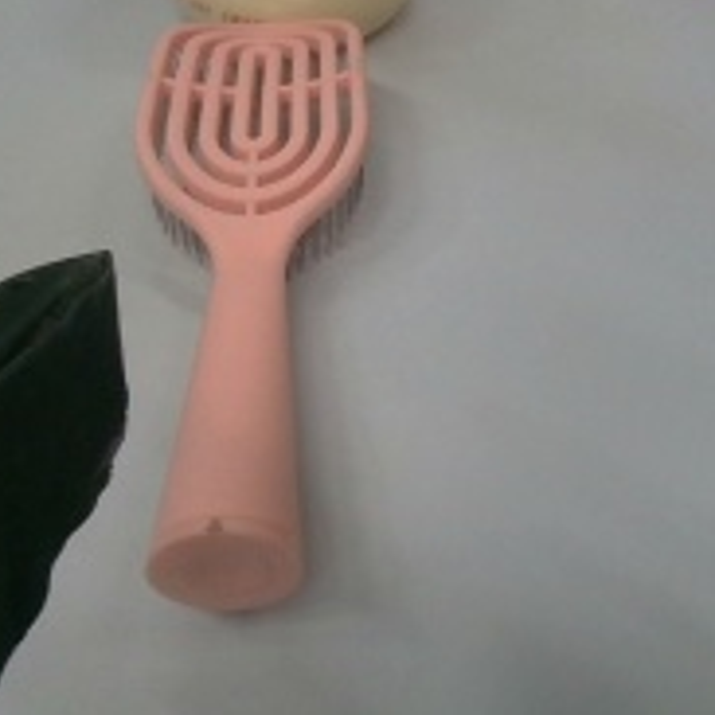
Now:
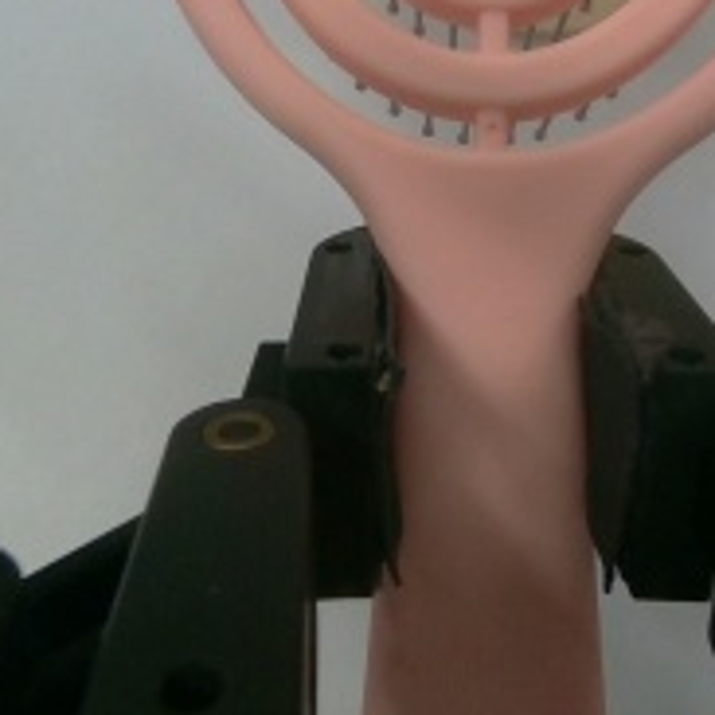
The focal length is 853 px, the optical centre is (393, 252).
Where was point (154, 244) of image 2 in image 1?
[21, 176]
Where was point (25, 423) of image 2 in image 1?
out of view
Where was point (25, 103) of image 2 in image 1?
out of view
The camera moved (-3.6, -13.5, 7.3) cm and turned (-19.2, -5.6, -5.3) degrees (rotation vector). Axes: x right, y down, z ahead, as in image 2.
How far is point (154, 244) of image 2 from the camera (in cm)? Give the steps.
In image 1: (21, 176)
Lens distortion: small
With the camera's turn undone = (21, 176) rotated by (19.2, 5.6, 5.3) degrees = (109, -157)
Parallax in y = -157 − 244 = -401 px
Pixels from centre = -157 − 252 = -409 px
Depth = (focal length × move down − pixels from centre × move ahead) / parallax = (853 × (-13.5) − (-409) × 7.3) / (-401) = (-11515.5 − (-2985.7)) / (-401) = -8529.8 / (-401) = 21.3 cm
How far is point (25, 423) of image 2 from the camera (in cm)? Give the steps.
In image 1: out of view, so can't triangulate
Estimated depth ≈ 19.1 cm
